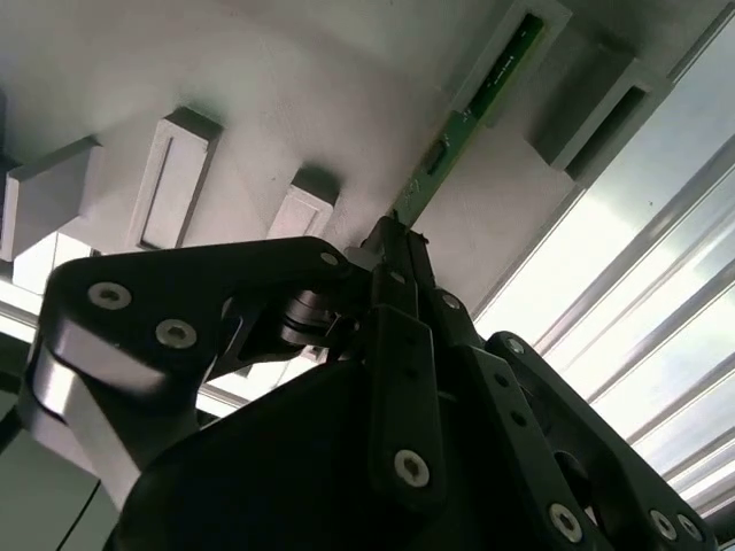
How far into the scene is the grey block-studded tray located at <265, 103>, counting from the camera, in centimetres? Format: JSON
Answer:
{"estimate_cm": 15.5}
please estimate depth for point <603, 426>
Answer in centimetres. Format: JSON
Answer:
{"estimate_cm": 10.1}
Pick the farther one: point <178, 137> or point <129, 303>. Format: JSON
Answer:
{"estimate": "point <178, 137>"}
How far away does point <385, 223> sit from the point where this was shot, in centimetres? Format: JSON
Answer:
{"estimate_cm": 15.7}
